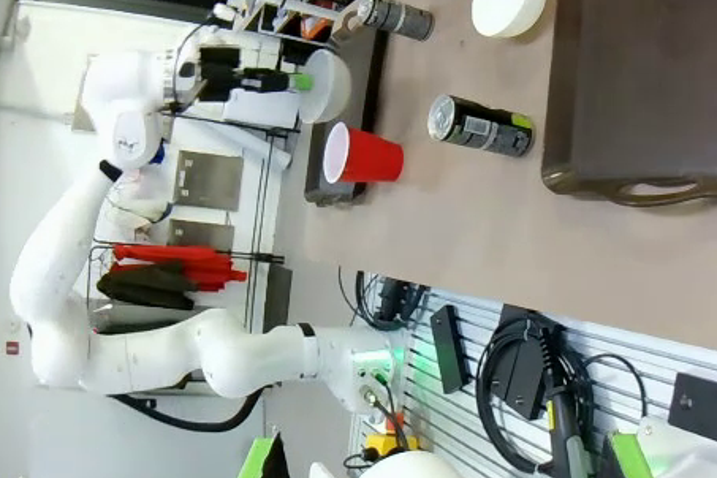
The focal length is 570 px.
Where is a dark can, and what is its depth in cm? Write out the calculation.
Position in the image: (458, 121)
Endpoints: (475, 148), (485, 107)
Size in the image = √((485 - 475)² + (148 - 107)²) = 42 px
True size ≈ 4.7 cm
Depth = focal length × true size / size in the image = 570 × 4.7 / 42 = 63.8 cm
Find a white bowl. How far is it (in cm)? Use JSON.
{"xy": [508, 2], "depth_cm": 61.6}
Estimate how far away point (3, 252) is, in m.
3.48
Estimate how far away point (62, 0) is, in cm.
339.6
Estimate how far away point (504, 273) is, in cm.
68.2
